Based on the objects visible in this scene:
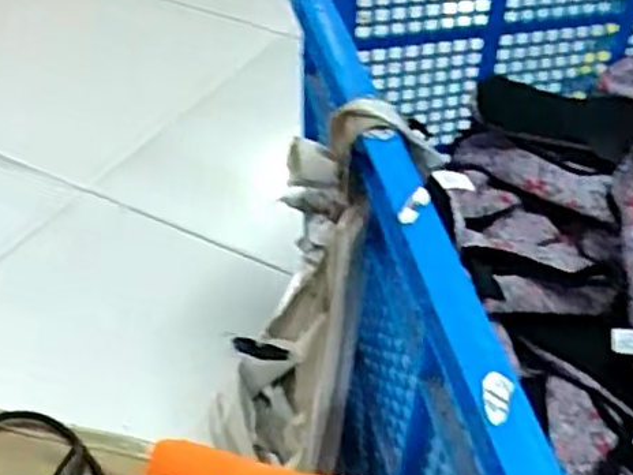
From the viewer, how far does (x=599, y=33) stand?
86.3 centimetres

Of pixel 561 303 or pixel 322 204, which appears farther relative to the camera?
pixel 561 303

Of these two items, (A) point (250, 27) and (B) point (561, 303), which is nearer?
(B) point (561, 303)

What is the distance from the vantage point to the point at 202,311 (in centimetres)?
131.7

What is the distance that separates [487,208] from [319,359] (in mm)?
283

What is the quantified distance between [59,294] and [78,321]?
0.06m

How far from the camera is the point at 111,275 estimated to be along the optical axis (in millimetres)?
1368

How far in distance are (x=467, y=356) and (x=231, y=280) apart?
893 millimetres

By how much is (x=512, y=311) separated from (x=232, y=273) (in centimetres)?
59.0

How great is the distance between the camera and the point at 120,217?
4.340ft

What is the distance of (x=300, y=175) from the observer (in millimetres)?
562

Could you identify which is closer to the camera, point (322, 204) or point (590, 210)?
point (322, 204)

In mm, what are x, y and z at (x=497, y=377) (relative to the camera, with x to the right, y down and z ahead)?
(85, 65, 381)

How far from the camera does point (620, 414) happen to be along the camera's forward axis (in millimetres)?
751

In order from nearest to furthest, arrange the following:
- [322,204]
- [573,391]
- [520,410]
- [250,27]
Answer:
[520,410]
[322,204]
[573,391]
[250,27]

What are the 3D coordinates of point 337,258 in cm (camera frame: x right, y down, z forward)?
(1.6, 1.5, 59.6)

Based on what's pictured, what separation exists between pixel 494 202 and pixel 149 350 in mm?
755

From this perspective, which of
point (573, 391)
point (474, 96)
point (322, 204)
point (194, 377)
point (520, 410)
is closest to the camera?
point (520, 410)

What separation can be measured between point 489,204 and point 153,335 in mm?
731

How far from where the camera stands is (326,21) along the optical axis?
67.1 cm

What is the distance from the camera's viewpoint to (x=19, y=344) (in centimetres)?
144.8

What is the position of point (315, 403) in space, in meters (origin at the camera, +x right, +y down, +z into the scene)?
(0.000, 0.139, 0.689)

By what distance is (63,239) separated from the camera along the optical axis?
1382mm
